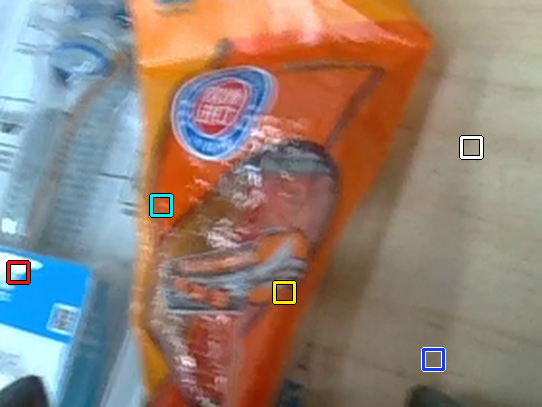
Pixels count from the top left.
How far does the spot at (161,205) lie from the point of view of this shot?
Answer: Approx. 17.1 centimeters
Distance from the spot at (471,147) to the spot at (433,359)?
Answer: Approx. 4.8 centimeters
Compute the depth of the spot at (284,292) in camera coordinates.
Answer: Approx. 15.1 centimeters
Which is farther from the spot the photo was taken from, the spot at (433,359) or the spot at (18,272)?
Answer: The spot at (18,272)
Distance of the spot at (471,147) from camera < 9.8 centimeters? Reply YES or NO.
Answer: NO
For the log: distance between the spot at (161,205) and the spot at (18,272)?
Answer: Approx. 4.8 centimeters
